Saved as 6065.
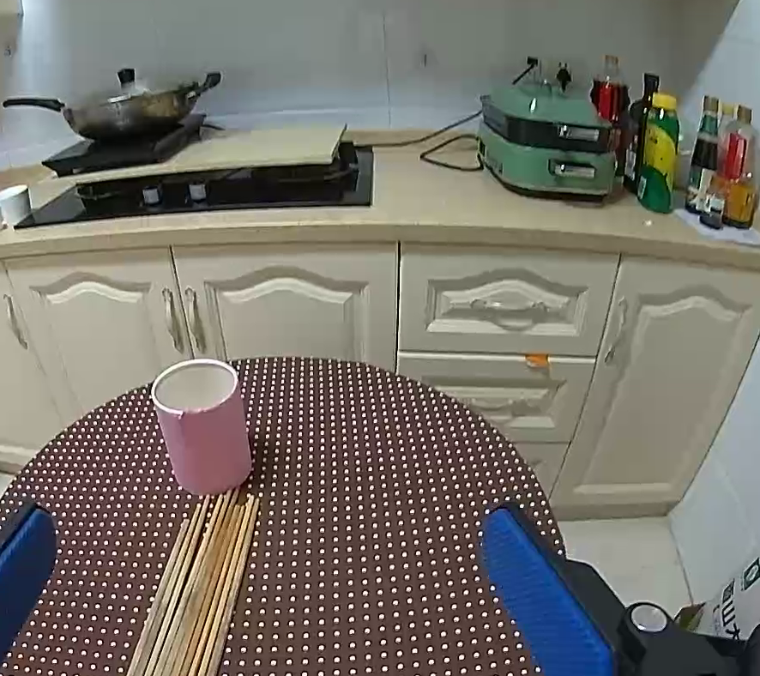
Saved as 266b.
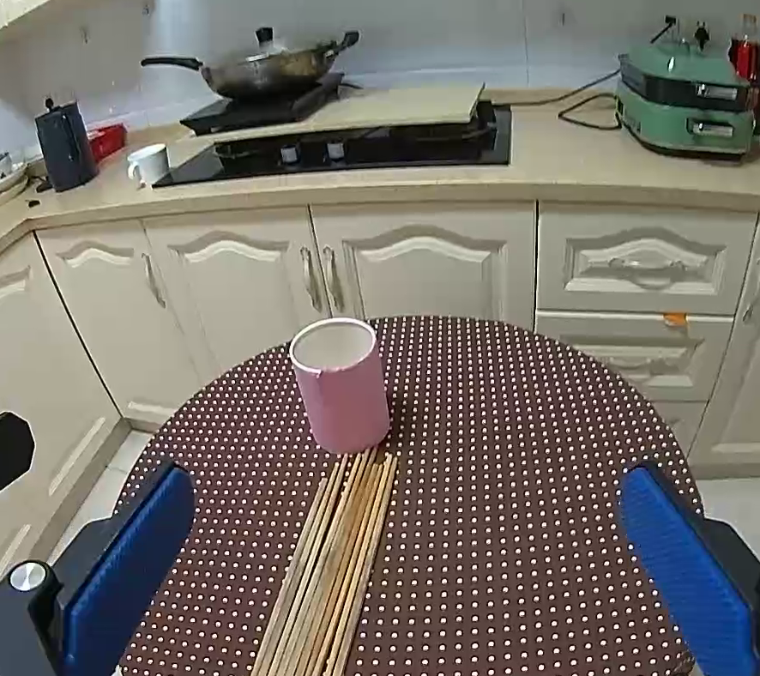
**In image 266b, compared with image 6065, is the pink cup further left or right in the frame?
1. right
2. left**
1

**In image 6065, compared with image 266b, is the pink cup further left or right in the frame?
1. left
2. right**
1

